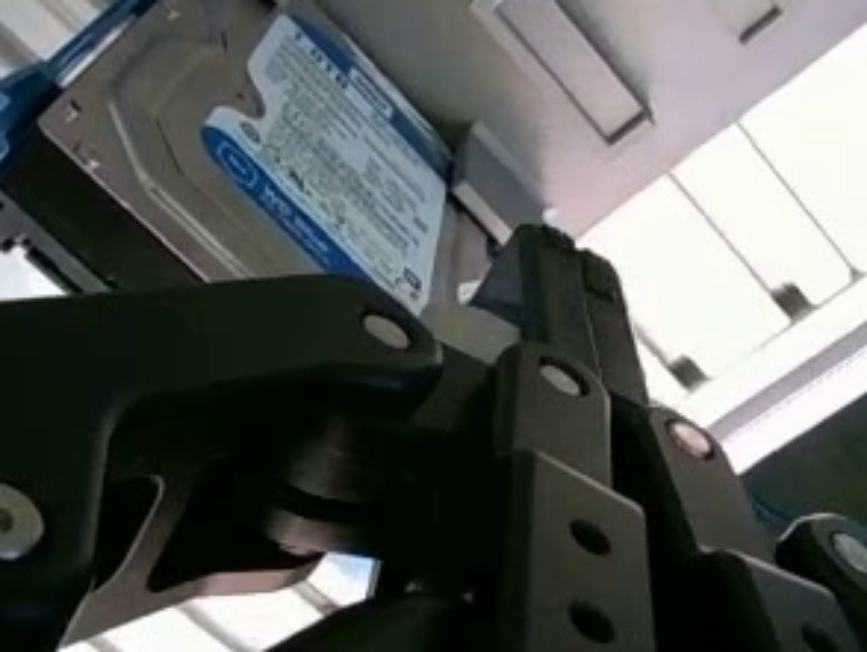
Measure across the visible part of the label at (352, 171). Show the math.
Physical size ≈ 5.6 cm
Opposite edges: (252, 76), (435, 251)
Apparent size = √((435 − 252)² + (251 − 76)²) = 253 px
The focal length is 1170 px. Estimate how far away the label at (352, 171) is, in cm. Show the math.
Distance from the camera = focal length × physical size / apparent size = 1170 × 5.6 / 253 = 25.9 cm
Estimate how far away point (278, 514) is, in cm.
11.4
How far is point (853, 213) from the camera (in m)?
0.343
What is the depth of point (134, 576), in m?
0.108
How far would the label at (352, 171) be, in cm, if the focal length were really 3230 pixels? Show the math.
Distance from the camera = focal length × physical size / apparent size = 3230 × 5.6 / 253 = 71.5 cm
